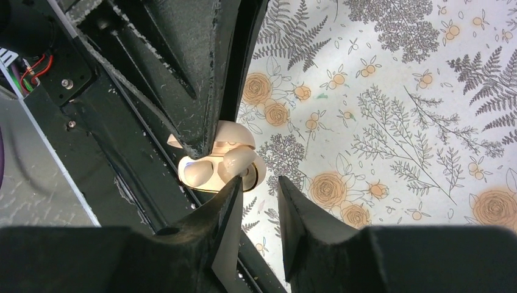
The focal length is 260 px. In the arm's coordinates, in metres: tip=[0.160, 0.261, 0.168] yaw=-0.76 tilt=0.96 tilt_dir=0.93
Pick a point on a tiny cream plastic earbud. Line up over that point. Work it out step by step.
Tiny cream plastic earbud: pixel (198, 171)
Going straight down, the gripper lands at: (259, 181)
Error right in the image: about -0.036 m
Error up in the image: about 0.006 m
Image right, in the arm's axes = (cos(yaw), sin(yaw)) = (cos(-0.76), sin(-0.76)) = (0.725, -0.689)
Image up, in the arm's axes = (-sin(yaw), cos(yaw)) = (0.689, 0.725)
Move = error right * image right + error up * image up = -0.036 * (0.725, -0.689) + 0.006 * (0.689, 0.725) = (-0.022, 0.029) m
Goal = tip + move = (0.160, 0.261) + (-0.022, 0.029) = (0.138, 0.290) m
Distance to move = sqrt((-0.022)^2 + 0.029^2) = 0.036 m
Already lined up (within 0.02 m)? 0.036 >= 0.02, so no
